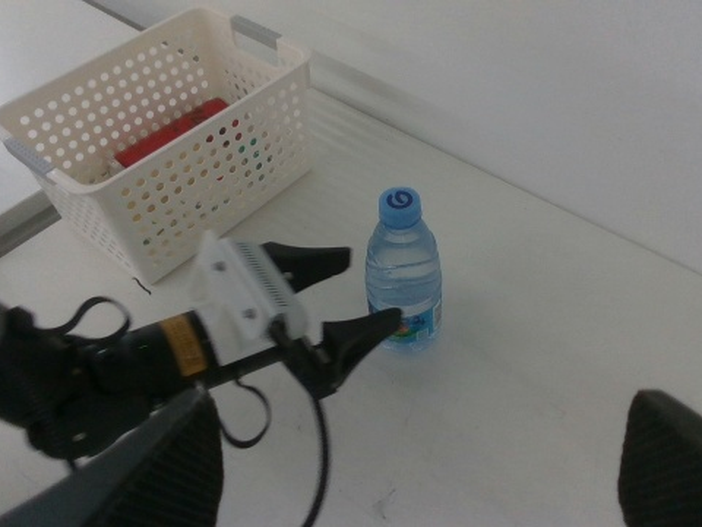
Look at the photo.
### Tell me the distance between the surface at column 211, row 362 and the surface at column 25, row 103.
Approximately 36 centimeters.

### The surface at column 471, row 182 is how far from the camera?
Approximately 74 centimeters.

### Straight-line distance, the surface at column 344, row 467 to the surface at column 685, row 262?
Approximately 39 centimeters.

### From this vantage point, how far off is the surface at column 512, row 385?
Approximately 57 centimeters.

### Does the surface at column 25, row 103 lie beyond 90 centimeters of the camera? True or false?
False.

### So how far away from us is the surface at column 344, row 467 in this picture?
Approximately 53 centimeters.

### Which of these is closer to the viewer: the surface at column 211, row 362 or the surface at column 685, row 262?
The surface at column 211, row 362.

